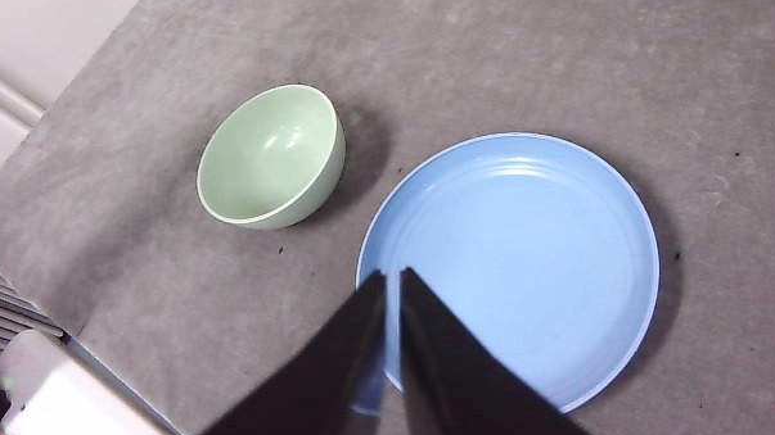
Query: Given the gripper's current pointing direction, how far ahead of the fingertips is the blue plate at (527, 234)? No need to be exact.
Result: 10 in
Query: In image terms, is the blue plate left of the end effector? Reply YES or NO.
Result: NO
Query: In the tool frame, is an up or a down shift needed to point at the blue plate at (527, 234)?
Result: down
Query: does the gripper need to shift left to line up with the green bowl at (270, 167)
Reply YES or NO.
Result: YES
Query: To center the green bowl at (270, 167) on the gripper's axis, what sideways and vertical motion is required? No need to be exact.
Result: left 4 in and down 5 in
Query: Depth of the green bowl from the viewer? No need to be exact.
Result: 21 in
